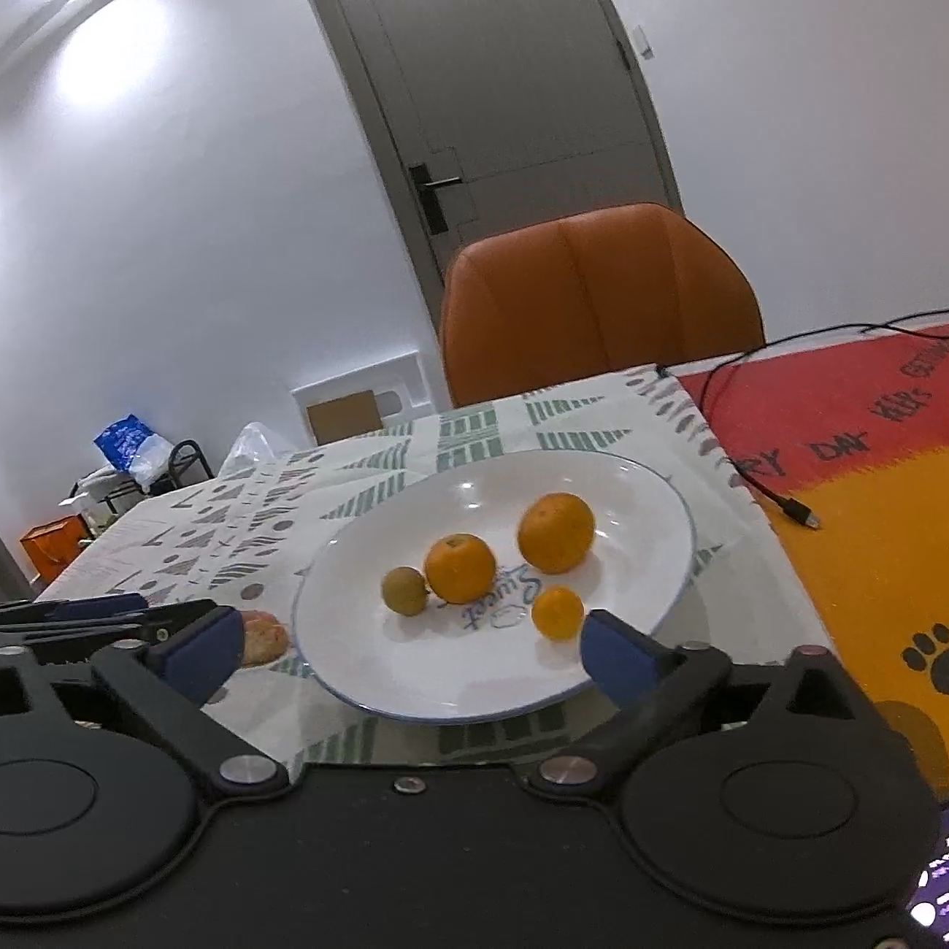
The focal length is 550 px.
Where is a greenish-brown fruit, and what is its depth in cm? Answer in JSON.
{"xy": [404, 588], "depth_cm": 28.5}
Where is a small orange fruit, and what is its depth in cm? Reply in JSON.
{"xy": [558, 613], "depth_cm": 23.7}
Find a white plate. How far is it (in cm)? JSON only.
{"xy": [651, 504], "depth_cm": 26.4}
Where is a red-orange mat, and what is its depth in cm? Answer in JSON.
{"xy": [869, 512], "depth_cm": 23.2}
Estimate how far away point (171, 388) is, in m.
1.93
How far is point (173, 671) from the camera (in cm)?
9.3
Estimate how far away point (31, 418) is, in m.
2.07
